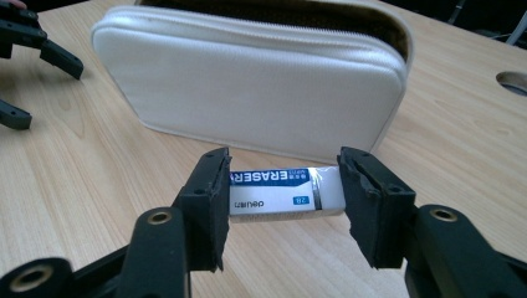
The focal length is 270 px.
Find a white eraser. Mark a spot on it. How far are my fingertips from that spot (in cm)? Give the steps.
Where the fingertips would meet: pixel (284, 164), depth: about 11.2 cm
White eraser: pixel (282, 196), depth: about 9.5 cm
Ahead = object depth - fingertip depth = 9.5 - 11.2 = -1.7 cm
Right of the fingertips: about -0.2 cm
Down from the fingertips: about 1.0 cm
Total distance = sqrt(ahead^2 + right^2 + down^2) = sqrt((-1.7)^2 + (-0.2)^2 + 1.0^2) = 2.0 cm
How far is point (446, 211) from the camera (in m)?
0.066
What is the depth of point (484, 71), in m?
0.312
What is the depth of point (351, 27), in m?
0.189
